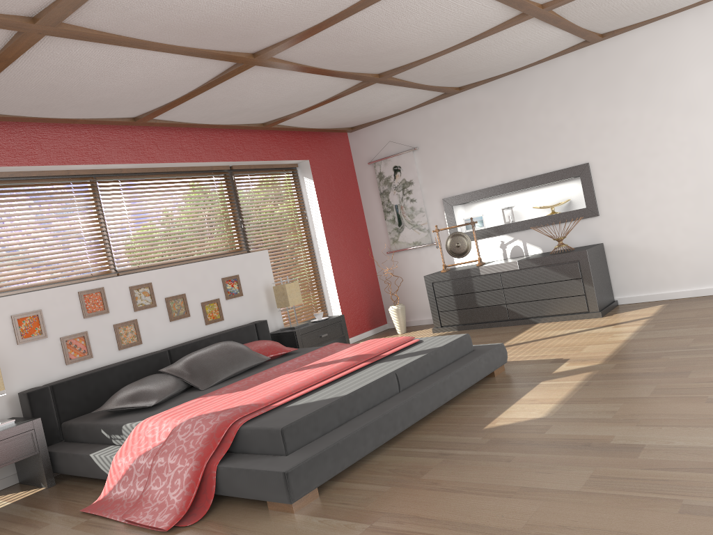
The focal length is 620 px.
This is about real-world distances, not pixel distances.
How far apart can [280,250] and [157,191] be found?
150cm

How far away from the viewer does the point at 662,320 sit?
476 centimetres

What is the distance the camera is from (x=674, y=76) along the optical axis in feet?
17.3

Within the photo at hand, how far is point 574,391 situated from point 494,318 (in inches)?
102

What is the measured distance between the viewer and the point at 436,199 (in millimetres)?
6850

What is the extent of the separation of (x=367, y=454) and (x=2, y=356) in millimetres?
2619

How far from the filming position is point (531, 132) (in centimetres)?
610

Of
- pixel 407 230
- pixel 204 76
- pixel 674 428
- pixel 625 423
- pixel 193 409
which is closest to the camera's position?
pixel 674 428

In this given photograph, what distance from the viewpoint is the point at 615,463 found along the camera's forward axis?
2.41 metres

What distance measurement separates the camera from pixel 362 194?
24.5ft

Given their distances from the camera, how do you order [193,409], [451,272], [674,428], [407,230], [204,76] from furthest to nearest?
1. [407,230]
2. [451,272]
3. [204,76]
4. [193,409]
5. [674,428]

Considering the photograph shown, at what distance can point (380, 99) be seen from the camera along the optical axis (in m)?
5.75

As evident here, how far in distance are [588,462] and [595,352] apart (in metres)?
1.88

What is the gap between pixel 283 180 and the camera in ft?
22.1

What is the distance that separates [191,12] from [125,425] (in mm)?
2297

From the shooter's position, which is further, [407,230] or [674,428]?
[407,230]

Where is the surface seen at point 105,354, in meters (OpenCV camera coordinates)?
(-1.87, 0.64, 4.59)

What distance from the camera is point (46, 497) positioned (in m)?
3.54

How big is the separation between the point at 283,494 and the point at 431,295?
160 inches

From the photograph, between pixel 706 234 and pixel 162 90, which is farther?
pixel 706 234

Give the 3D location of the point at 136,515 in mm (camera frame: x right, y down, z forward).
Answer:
(-1014, 1143, 2842)

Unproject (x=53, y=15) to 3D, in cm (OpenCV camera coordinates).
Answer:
(-139, -115, 283)

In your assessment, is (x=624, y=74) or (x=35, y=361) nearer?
(x=35, y=361)
